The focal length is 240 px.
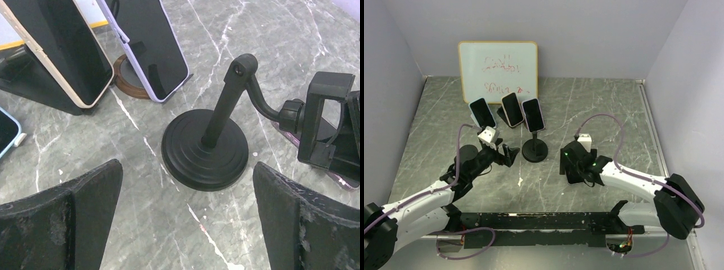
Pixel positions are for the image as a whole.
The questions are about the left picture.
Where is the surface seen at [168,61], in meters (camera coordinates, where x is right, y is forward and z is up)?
(-0.014, 0.322, 0.097)

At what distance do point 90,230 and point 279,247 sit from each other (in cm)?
8.1

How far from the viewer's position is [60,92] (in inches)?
12.44

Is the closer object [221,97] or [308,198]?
[308,198]

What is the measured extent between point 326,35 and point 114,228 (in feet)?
1.806

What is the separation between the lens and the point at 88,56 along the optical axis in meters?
0.289

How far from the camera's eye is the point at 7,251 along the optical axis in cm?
6.3

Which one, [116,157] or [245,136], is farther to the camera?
[245,136]

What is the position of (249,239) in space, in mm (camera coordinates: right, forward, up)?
(78, 266, -117)

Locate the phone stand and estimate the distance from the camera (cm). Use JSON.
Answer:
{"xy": [207, 148], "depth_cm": 30.0}

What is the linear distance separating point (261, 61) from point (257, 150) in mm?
185

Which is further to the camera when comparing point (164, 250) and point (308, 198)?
point (164, 250)

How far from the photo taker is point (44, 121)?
1.008 feet

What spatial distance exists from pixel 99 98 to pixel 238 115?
7.53 inches

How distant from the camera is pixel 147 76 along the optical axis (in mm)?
302

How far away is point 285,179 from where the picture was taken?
0.106 metres

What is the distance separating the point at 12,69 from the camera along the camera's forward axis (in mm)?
309

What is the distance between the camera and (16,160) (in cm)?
27.8
